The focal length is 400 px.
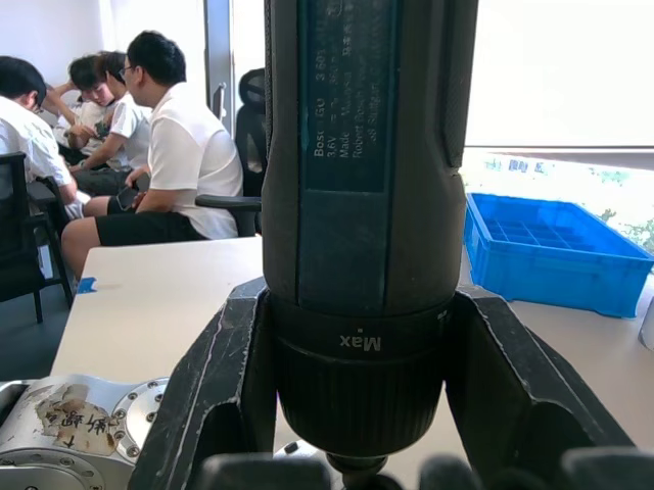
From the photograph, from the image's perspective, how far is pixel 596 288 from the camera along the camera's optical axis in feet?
1.622

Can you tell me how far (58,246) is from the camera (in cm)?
132.4

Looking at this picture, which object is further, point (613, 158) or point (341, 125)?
point (613, 158)

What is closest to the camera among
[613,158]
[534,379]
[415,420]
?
[534,379]

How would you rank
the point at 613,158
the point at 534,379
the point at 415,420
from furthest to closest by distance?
the point at 613,158
the point at 415,420
the point at 534,379

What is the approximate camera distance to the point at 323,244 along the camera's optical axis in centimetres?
6.7

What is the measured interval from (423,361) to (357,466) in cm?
3.1

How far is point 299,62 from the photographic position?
0.062m

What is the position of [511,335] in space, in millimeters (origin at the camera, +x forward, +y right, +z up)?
(66, 31, -16)

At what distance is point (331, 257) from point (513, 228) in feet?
2.366

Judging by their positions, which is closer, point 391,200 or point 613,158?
point 391,200

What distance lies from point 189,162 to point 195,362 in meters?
1.337

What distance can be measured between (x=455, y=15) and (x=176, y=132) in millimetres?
1355

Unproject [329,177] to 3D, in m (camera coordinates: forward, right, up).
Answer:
(0.065, 0.000, 0.010)

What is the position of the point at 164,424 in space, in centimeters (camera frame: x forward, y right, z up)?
(5.6, -2.3, -2.6)

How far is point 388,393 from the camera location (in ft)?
0.244

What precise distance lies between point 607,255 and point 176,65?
140.5 centimetres

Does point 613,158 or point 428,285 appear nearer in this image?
point 428,285

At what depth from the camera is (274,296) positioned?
7.6cm

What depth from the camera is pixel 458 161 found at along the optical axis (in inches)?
2.66

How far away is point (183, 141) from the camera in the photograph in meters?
1.287

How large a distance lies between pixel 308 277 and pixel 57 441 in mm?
199

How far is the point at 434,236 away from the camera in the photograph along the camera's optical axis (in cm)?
6.7
